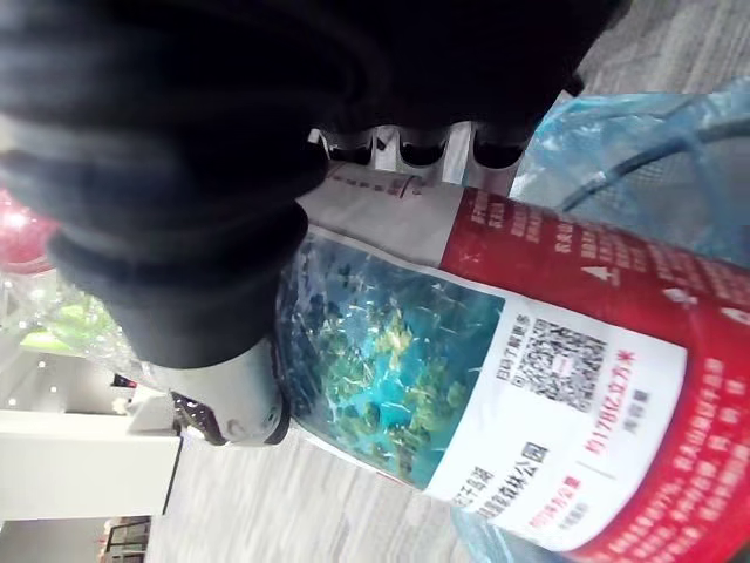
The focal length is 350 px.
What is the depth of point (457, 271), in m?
0.075
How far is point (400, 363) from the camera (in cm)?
7.5
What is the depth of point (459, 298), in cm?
7.3
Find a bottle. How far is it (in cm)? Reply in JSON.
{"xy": [537, 366], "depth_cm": 6.9}
